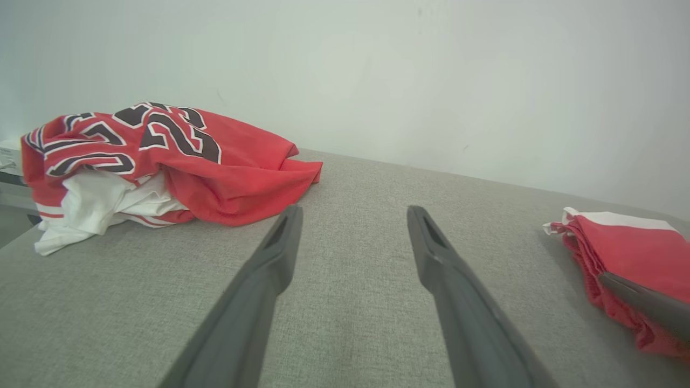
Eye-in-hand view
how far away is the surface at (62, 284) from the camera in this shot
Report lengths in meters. 0.192
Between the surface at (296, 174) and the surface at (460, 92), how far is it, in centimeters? 45.5
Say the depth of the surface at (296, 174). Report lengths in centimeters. 28.6
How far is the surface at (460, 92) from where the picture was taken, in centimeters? 55.6
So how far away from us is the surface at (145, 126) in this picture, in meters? 0.212
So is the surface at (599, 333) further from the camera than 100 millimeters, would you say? Yep.
